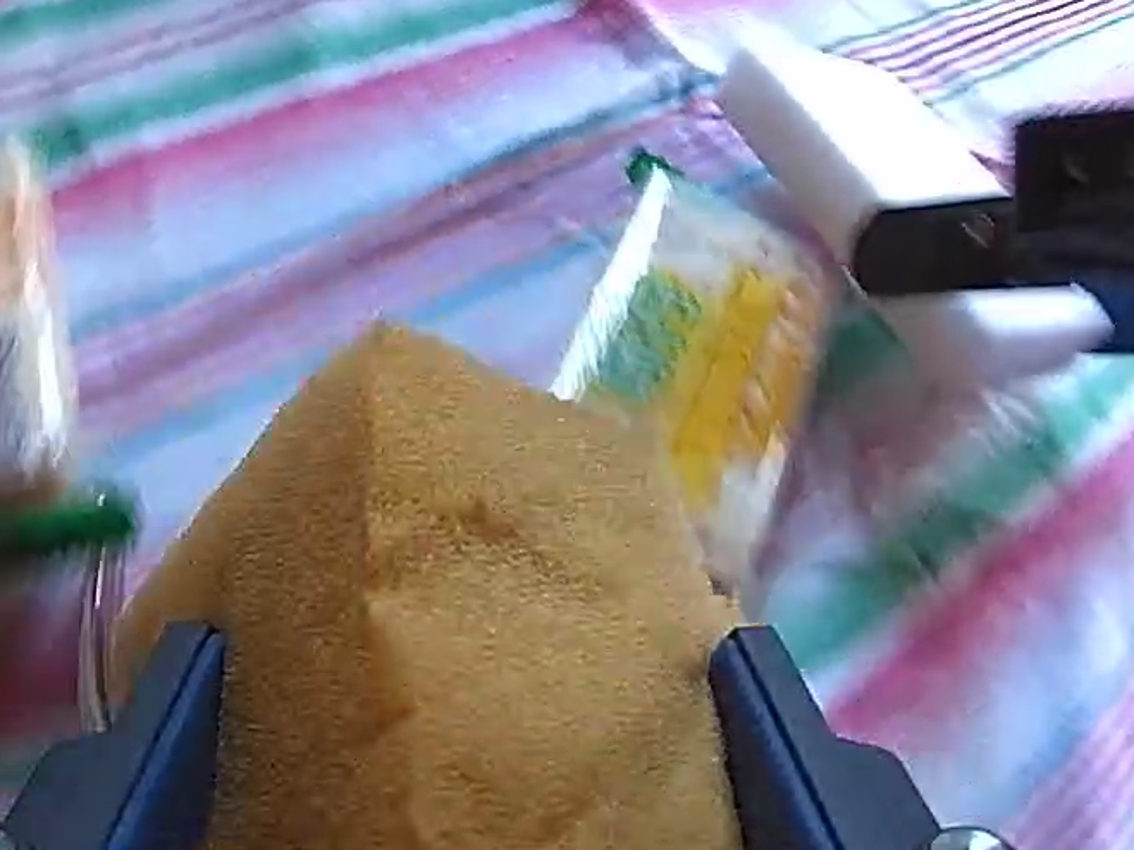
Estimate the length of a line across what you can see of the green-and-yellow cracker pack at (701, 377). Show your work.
Physical span ≈ 5.0 cm
Edges: (577, 334), (806, 415)
Span in the image = √((806 - 577)² + (415 - 334)²) = 243 px
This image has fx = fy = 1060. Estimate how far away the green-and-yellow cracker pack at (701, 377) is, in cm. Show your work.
Depth = focal length · physical span / span in the image = 1060 · 5.0 / 243 = 21.8 cm
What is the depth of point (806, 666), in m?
0.19
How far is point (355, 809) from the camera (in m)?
0.09
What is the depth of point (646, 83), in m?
0.28
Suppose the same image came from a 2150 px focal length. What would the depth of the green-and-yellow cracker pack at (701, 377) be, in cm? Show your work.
Depth = focal length · physical span / span in the image = 2150 · 5.0 / 243 = 44.2 cm
